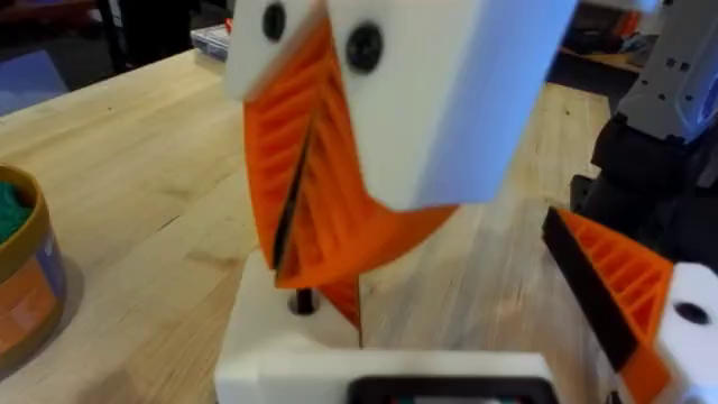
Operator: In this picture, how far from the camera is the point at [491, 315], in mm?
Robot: Roughly 362 millimetres
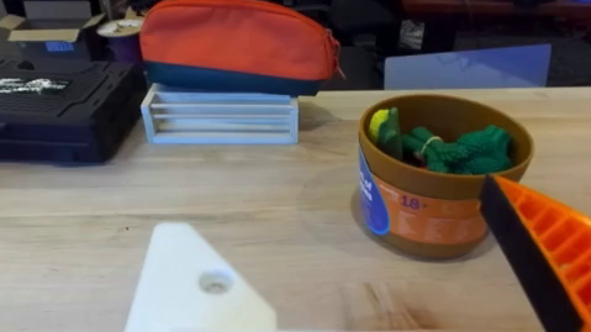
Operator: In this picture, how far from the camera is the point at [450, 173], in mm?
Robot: Roughly 366 millimetres
